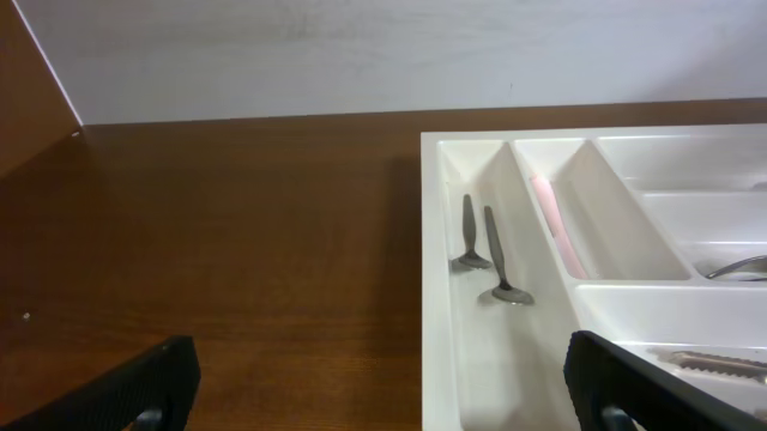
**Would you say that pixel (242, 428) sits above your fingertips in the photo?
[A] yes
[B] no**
[B]

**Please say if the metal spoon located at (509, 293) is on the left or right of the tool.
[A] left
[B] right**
[B]

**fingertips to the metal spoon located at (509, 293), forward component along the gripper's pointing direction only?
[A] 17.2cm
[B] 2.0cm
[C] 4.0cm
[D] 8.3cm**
[A]

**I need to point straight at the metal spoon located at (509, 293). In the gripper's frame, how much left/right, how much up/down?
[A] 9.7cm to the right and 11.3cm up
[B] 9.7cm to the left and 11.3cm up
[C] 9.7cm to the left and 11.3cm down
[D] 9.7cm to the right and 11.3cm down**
[D]

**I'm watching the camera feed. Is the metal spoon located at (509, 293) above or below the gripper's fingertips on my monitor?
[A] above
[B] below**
[A]

